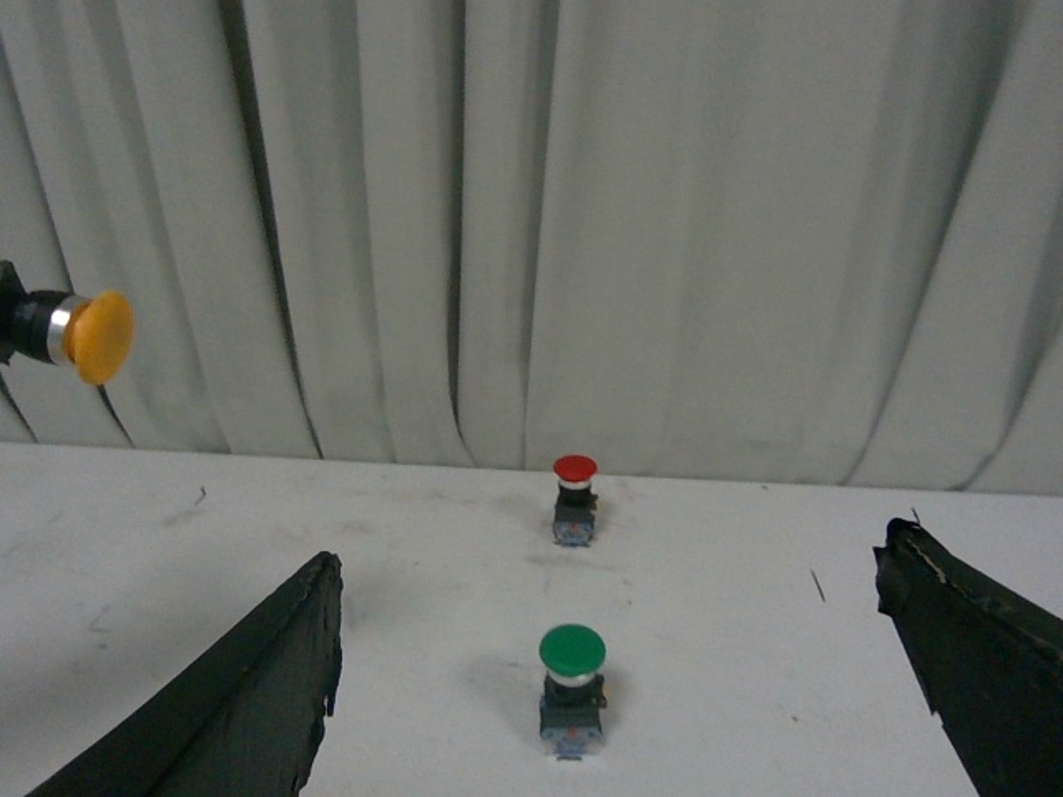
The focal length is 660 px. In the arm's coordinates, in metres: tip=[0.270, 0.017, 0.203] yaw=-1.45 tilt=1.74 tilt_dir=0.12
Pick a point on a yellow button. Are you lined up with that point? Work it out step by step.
Yellow button: at (97, 339)
Going straight down, the gripper lands: below the picture
Error right in the picture ≈ -0.182 m
Error up in the picture ≈ 0.168 m
Picture right, in the arm's axes = (cos(yaw), sin(yaw)) = (cos(-1.45), sin(-1.45)) = (0.121, -0.993)
Picture up, in the arm's axes = (-sin(yaw), cos(yaw)) = (0.993, 0.121)
Move = error right × picture right + error up × picture up = -0.182 × (0.121, -0.993) + 0.168 × (0.993, 0.121) = (0.145, 0.201) m
Goal = tip + move = (0.270, 0.017) + (0.145, 0.201) = (0.415, 0.218) m
Distance to move = √(0.145² + 0.201²) = 0.248 m
Lined up (within 0.02 m)? 0.248 ≥ 0.02, so no
